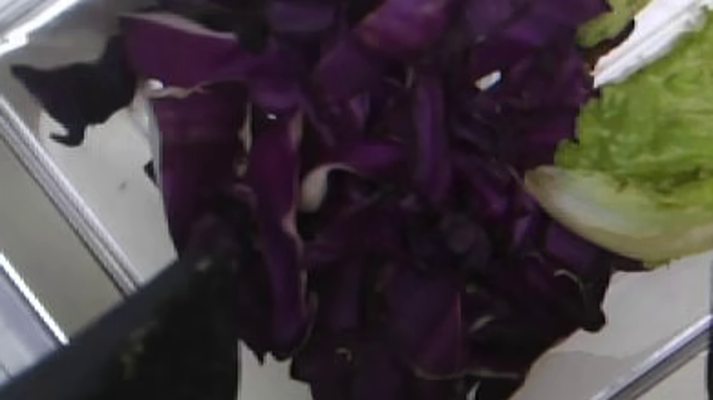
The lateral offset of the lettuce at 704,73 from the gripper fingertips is 0.056 meters to the right.
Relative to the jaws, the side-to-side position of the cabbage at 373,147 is 0.021 meters to the left.
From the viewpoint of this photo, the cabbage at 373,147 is 0.200 meters away.
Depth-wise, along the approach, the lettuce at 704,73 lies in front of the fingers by 0.096 meters.
